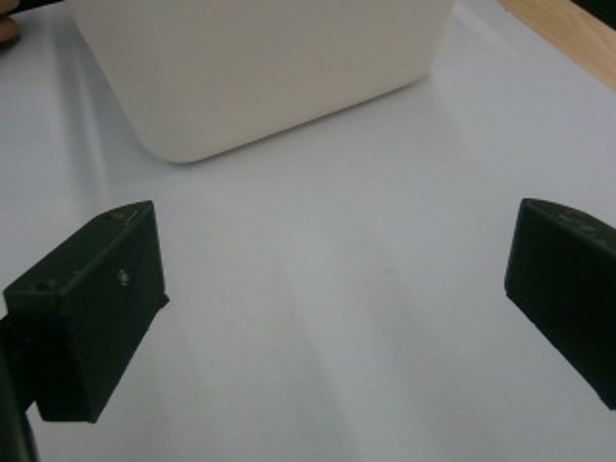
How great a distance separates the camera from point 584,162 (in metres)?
0.30

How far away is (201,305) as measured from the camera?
245 millimetres

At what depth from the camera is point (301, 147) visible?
1.024 feet

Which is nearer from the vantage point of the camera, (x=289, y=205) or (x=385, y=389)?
(x=385, y=389)

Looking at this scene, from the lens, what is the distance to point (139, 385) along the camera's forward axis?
0.724 feet

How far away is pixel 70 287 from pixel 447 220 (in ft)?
0.80

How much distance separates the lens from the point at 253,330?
0.23m

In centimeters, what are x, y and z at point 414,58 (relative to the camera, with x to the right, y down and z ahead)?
(8.0, -13.0, 31.4)

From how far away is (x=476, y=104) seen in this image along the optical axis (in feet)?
1.10

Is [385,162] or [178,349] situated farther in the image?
[385,162]

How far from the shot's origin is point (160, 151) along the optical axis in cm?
28.7

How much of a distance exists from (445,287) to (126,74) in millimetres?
221

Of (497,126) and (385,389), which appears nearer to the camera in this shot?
(385,389)

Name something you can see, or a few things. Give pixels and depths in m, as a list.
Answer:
- bin [264, 66]: 0.260 m

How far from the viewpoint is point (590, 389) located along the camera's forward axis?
0.21 m

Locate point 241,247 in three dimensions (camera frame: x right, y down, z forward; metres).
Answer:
(-0.042, 0.010, 0.266)

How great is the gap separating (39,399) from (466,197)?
0.879ft

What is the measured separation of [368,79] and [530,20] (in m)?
0.23
